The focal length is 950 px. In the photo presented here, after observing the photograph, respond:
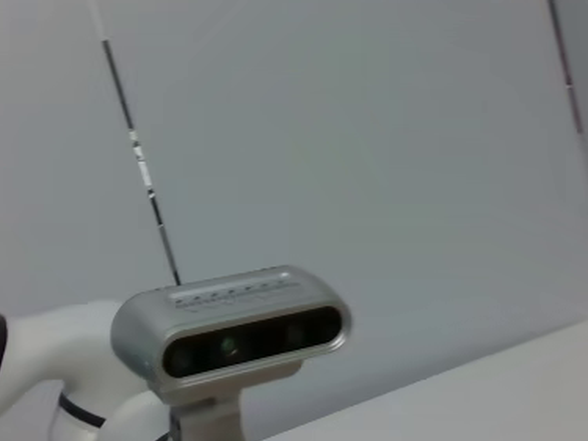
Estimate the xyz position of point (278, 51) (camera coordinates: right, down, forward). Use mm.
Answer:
(-14, -153, 851)

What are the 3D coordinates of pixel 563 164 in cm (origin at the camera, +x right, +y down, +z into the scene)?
(26.2, -5.5, 92.1)

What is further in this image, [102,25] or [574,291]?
[574,291]

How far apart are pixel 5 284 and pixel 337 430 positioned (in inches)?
12.53

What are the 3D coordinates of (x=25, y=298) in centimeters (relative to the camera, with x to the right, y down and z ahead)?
(-23.5, 6.8, 83.9)

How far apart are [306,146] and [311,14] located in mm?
120

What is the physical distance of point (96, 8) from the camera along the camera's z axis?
81.5 centimetres

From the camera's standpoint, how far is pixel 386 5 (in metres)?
0.864

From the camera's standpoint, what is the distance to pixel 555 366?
858mm

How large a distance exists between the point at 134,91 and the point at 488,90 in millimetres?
331

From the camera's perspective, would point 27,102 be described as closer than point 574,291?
Yes

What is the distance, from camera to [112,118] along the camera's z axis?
2.727 ft

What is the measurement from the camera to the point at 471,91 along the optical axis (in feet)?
2.929

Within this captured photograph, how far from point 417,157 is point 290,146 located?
123 millimetres

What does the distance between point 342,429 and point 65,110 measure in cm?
37.1

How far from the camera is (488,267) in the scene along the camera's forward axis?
0.923m

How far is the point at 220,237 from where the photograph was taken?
2.848 feet

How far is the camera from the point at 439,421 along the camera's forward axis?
815 millimetres

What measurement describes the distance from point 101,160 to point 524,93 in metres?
0.402

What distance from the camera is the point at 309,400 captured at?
909 millimetres
